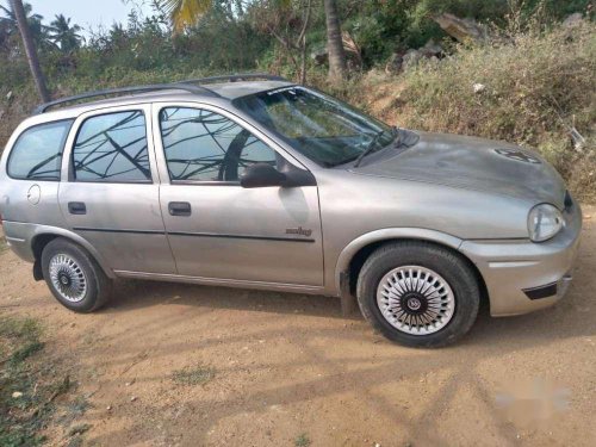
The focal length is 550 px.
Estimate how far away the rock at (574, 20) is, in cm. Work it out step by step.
Edge pixels: (563, 22), (583, 17)
Physical size ~ 33.6 cm
Size in the image = sqrt((583 - 563)**2 + (22 - 17)**2) = 21 px
Distance from the camera = focal length * physical size / size in the image = 550 * 33.6 / 21 = 880.0 cm
